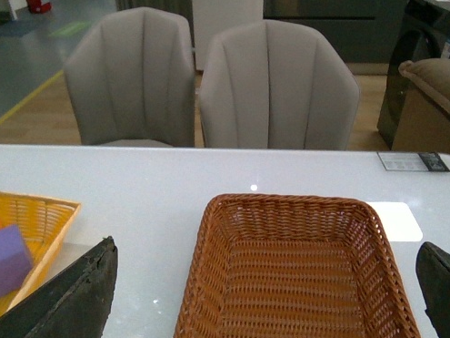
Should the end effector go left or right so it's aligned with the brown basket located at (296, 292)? Right, no doubt.
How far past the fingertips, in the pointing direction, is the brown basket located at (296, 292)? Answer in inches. 10.1 inches more.
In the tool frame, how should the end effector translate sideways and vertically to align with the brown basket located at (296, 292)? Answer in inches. Move the gripper 2.7 inches to the right and 12.2 inches down.
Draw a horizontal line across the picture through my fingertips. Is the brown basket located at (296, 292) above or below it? In the picture, the brown basket located at (296, 292) is below the fingertips.
